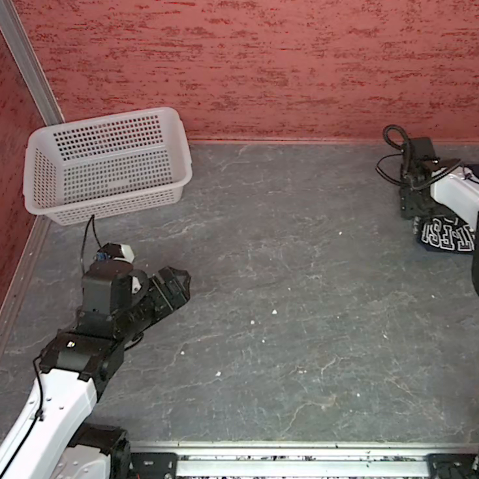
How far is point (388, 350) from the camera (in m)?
0.90
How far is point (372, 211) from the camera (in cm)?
111.6
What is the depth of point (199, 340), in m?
0.90
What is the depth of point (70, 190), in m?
1.13
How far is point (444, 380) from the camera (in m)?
0.87
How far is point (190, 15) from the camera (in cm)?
98.4
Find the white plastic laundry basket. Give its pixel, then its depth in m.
(80, 170), 1.168 m
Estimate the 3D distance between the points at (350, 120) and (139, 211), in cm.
57.1
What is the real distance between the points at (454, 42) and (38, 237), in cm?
104.2
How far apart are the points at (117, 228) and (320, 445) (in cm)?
61.4
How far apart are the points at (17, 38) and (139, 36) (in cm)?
25.9
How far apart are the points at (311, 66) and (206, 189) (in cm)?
38.2
